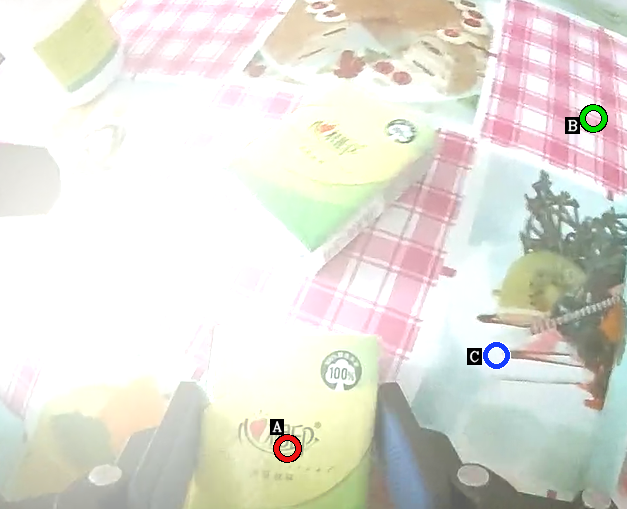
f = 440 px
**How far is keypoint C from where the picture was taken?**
Keypoint C appears at a camera distance of 128 mm.

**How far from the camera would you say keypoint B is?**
Keypoint B is at a depth of 166 mm.

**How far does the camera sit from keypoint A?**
Keypoint A sits 99 mm from the camera.

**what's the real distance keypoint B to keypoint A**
Between keypoint B and keypoint A, the distance is 190 mm.

